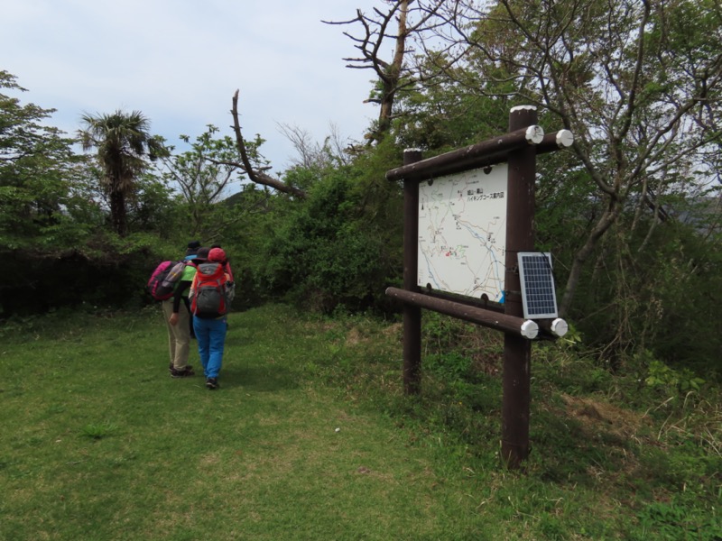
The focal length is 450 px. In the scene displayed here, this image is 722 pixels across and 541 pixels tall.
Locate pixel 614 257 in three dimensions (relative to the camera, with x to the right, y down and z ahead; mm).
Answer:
(4390, -227, 7754)

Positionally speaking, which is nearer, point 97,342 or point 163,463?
point 163,463

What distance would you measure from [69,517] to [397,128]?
10.0 meters

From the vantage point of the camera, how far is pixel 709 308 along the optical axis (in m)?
6.61

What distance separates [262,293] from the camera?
40.1 feet

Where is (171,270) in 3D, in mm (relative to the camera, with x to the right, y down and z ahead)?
(-2456, 6, 5781)

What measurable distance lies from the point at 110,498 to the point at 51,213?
889cm

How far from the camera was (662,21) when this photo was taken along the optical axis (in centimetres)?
515

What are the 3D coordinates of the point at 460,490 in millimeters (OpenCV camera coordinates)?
(749, 1650, 3357)

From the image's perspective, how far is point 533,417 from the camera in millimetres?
4523

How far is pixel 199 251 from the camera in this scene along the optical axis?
5.59 m

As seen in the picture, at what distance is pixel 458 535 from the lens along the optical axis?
2.80 m

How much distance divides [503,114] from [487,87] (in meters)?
0.58

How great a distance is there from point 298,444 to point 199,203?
10695 millimetres

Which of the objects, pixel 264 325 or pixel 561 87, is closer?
pixel 561 87

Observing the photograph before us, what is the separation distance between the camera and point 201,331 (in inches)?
217

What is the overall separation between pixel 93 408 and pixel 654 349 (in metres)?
7.45

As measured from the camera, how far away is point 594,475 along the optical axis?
364 cm

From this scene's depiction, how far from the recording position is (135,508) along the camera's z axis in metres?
3.03

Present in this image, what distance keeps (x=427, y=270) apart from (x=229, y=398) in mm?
2709

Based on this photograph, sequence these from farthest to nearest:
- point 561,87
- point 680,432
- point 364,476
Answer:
point 561,87, point 680,432, point 364,476

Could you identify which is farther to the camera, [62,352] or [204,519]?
[62,352]

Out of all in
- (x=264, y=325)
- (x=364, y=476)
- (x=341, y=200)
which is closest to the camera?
(x=364, y=476)
